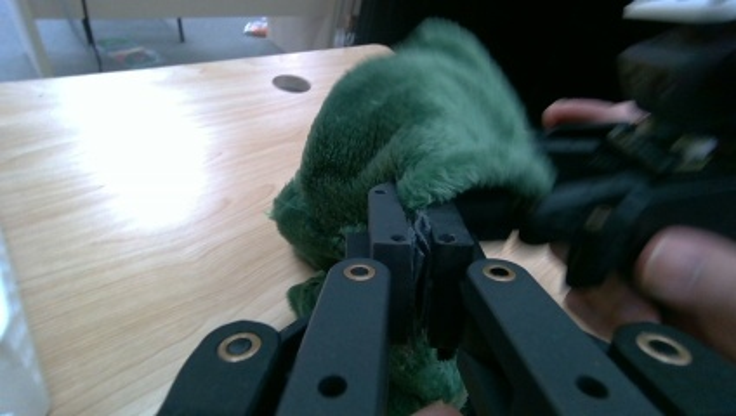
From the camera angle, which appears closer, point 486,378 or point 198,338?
point 486,378

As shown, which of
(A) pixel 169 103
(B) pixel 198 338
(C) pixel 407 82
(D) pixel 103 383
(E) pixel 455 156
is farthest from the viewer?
(A) pixel 169 103

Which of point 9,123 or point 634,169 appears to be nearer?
point 634,169

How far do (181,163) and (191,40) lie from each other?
6.591 ft

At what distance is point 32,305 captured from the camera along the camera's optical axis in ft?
0.71

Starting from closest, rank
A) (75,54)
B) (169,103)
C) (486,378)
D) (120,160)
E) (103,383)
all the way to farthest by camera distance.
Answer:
(486,378), (103,383), (120,160), (169,103), (75,54)

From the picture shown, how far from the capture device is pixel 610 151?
167 mm

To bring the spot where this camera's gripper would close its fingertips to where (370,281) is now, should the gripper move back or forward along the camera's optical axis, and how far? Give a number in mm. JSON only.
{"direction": "back", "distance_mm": 41}

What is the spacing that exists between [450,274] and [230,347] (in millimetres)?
47

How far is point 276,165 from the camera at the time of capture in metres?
0.36

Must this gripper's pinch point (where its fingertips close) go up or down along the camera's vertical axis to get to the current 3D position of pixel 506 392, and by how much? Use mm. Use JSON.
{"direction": "down", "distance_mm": 26}

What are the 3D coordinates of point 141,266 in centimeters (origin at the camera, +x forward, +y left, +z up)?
(25.0, 15.1, -3.9)

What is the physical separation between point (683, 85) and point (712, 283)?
0.07 metres

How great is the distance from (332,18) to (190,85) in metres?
1.49

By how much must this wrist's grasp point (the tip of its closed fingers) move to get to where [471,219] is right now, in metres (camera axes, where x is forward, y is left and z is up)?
(0.005, -0.023, 0.004)

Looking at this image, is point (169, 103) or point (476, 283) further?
point (169, 103)

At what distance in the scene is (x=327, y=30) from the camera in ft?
5.80

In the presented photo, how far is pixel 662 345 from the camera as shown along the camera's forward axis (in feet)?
0.19

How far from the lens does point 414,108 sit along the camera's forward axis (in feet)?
0.47

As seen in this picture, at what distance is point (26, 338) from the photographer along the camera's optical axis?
0.661ft

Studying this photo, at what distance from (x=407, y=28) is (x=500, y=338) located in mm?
1461

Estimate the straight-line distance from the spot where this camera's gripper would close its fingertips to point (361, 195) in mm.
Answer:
53

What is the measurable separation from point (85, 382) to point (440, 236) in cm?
21.3

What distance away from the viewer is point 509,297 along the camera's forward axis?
6.7 cm

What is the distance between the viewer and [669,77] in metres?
0.14

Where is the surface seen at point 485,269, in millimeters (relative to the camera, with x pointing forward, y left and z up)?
(76, -24, -12)

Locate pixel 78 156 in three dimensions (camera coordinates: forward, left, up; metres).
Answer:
(0.310, 0.240, 0.043)
